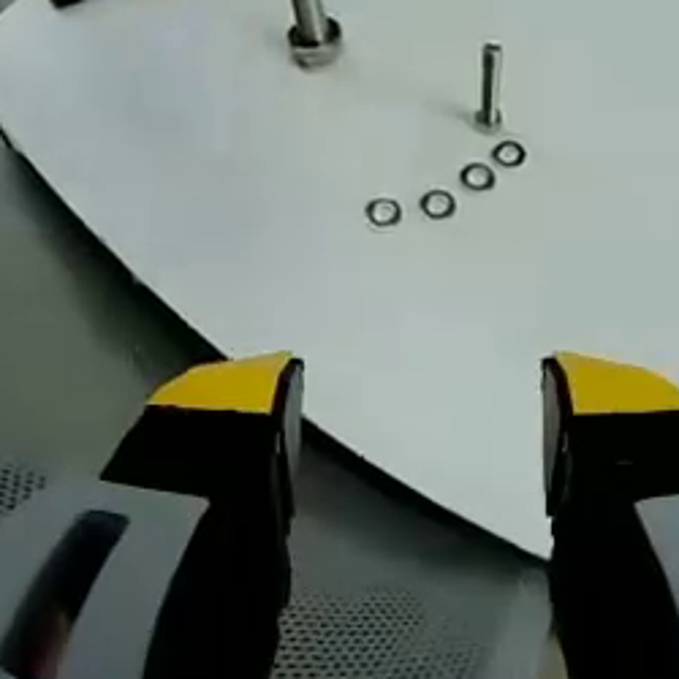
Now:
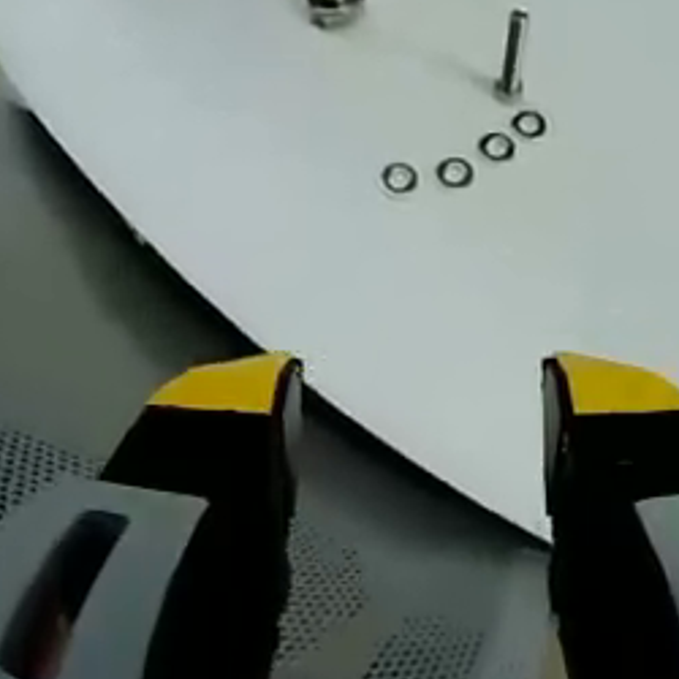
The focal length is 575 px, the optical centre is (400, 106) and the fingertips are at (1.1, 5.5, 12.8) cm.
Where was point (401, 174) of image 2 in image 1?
[385, 208]
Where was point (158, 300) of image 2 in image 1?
[150, 332]
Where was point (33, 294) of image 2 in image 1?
[28, 328]
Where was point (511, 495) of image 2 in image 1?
[508, 518]
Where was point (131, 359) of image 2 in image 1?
[125, 387]
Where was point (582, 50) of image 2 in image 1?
[560, 77]
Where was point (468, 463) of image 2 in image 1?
[466, 487]
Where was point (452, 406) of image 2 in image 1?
[445, 431]
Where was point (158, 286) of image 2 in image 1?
[150, 319]
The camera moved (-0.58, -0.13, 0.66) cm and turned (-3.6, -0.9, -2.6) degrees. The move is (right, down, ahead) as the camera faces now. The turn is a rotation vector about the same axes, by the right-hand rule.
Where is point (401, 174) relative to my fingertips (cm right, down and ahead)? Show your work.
In image 1: (385, 208)
Lens distortion: small
Corrected for the turn = (385, 208) rotated by (3.6, 0.9, 2.6) degrees = (390, 171)
Disparity in x = 390 - 401 = -11 px
Pixels from centre = 390 - 400 = -10 px
Depth = (focal length * move right - pixels from centre * move ahead) / disparity = (575 * (-0.58) - (-10) * 0.66) / (-11) = (-333.5 - (-6.6)) / (-11) = -326.9 / (-11) = 29.7 cm
Right of the camera = (x - centre x) * depth / focal length = (401 - 400) * 29.7 / 575 = 0.1 cm
Down from the camera = (y - centre y) * depth / focal length = (174 - 106) * 29.7 / 575 = 3.5 cm
Offset = (right, down, depth) - fingertips = (0.1, 3.5, 29.7) - (1.1, 5.5, 12.8) = (-1.0, -2.0, 16.9) cm
Between the fingers? no
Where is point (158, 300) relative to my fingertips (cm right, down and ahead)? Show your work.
In image 1: (150, 332)
Lens distortion: too large to triangulate
Depth ≈ 26.7 cm
Right of the camera ≈ -12.5 cm
Down from the camera ≈ 10.0 cm
Offset = (right, down, depth) - fingertips = (-12.5, 10.0, 26.7) - (1.1, 5.5, 12.8) = (-13.6, 4.5, 13.9) cm
Between the fingers? no
